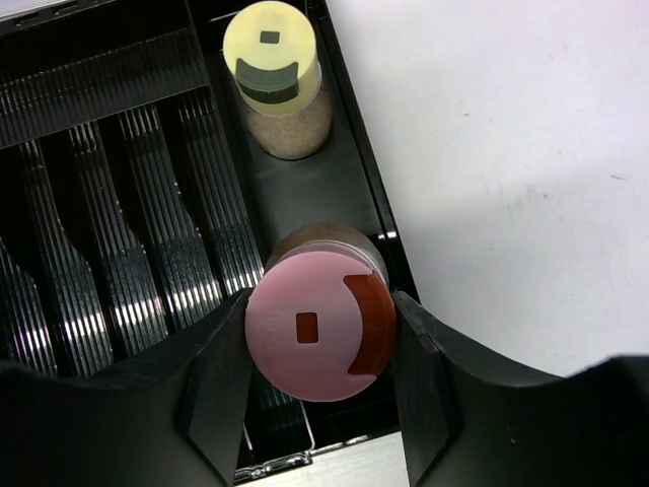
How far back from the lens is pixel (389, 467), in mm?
289 millimeters

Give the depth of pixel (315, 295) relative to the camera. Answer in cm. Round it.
12 centimeters

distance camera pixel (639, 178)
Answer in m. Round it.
0.30 meters

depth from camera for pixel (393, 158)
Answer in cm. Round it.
30 centimeters

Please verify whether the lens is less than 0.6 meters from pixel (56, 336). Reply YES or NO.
YES

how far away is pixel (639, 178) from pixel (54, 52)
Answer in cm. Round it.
45 centimeters

